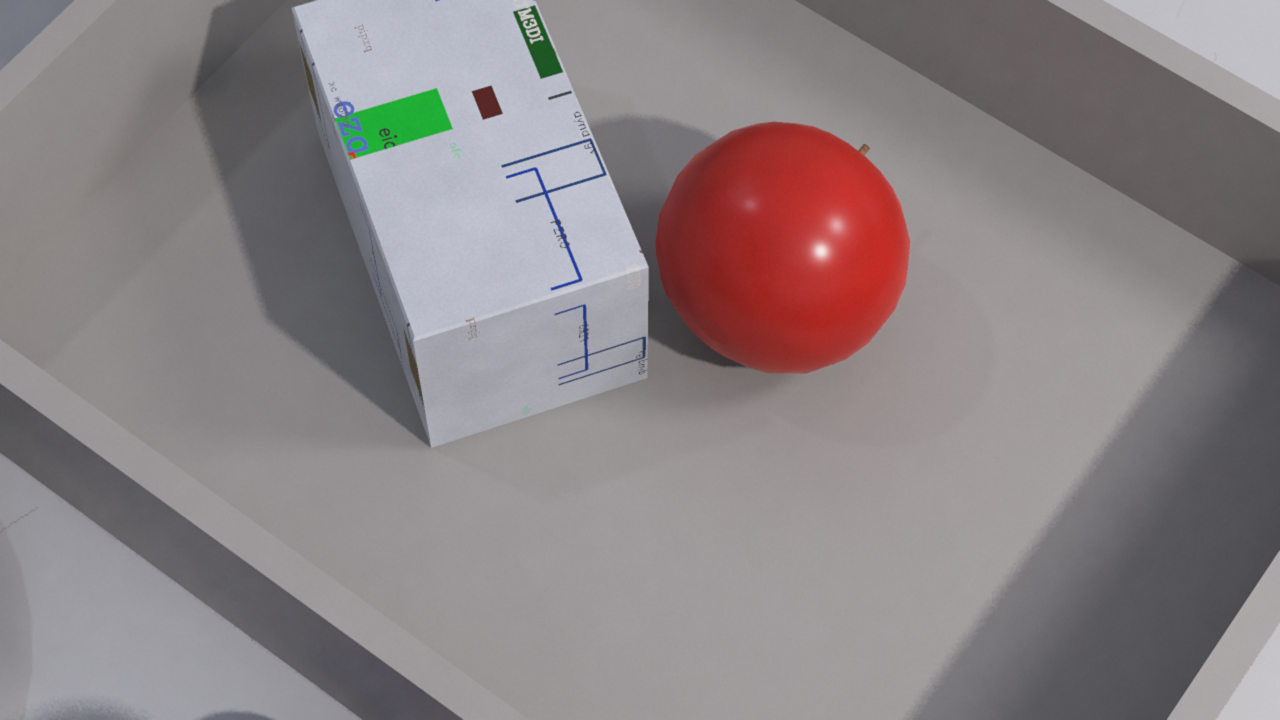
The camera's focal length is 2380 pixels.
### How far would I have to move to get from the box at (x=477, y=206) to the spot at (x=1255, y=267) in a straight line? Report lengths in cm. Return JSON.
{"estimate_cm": 25.8}

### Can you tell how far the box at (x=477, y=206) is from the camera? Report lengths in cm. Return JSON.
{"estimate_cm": 69.9}

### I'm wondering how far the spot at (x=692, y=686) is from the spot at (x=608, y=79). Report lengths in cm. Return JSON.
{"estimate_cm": 21.9}

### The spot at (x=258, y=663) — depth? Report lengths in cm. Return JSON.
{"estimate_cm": 71.1}

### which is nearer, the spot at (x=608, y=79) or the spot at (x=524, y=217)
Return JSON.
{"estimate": "spot at (x=524, y=217)"}

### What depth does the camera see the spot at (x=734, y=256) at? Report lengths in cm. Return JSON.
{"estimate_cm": 69.5}

